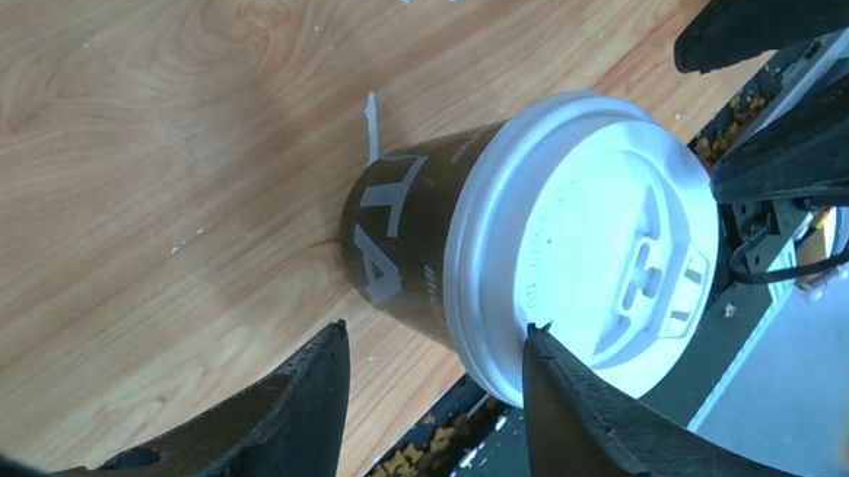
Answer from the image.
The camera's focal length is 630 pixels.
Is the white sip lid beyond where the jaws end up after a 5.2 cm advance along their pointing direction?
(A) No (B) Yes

A

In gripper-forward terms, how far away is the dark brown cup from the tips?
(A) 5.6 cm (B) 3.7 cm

A

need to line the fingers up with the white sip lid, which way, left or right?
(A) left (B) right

B

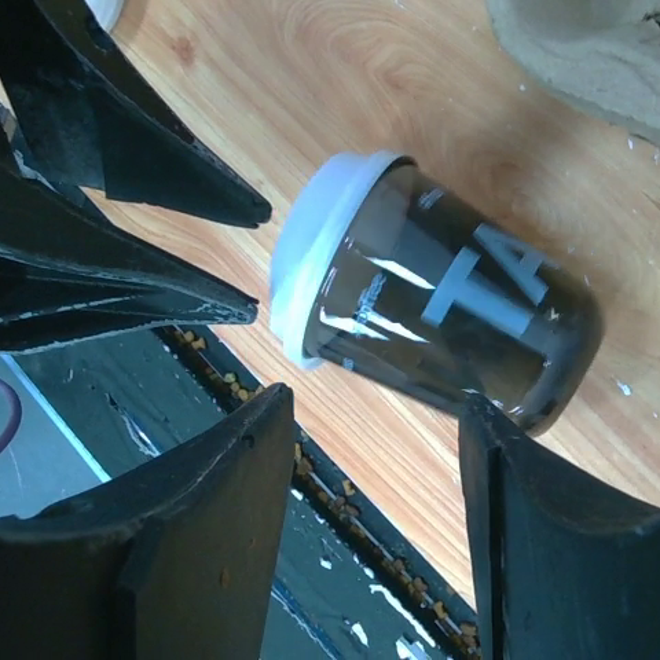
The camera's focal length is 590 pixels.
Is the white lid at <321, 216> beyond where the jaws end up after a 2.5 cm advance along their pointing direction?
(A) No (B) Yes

B

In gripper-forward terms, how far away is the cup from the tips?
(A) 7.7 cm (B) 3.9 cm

B

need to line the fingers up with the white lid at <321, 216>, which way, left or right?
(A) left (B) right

A

